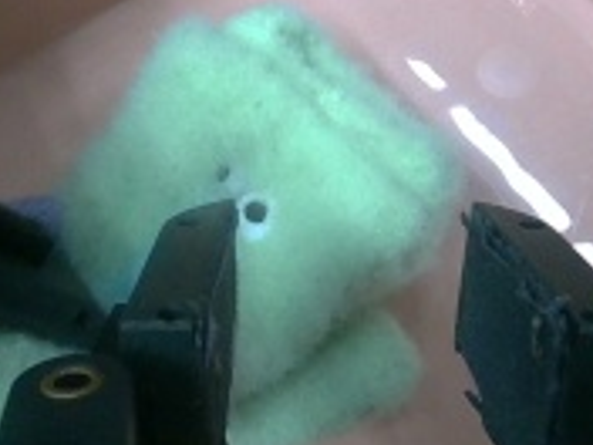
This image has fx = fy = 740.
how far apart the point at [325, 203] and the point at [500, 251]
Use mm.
48mm.
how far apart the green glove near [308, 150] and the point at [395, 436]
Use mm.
71mm.
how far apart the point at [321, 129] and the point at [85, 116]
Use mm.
96mm.
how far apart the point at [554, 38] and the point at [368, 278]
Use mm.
101mm.
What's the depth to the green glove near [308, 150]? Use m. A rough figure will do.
0.14m.
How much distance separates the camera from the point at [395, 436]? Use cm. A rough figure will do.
17cm.
